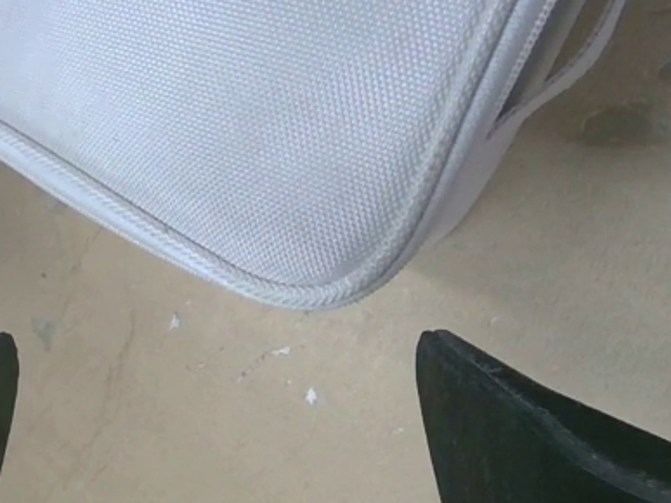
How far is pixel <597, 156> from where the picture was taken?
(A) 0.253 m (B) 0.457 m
(A) 0.253 m
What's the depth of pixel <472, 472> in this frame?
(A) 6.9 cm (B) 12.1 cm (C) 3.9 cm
(B) 12.1 cm
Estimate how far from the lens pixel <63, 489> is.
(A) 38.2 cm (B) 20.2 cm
(A) 38.2 cm
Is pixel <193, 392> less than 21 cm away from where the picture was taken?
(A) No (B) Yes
(A) No
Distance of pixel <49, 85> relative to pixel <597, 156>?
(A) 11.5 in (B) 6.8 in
(B) 6.8 in
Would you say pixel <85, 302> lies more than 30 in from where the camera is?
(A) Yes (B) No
(B) No
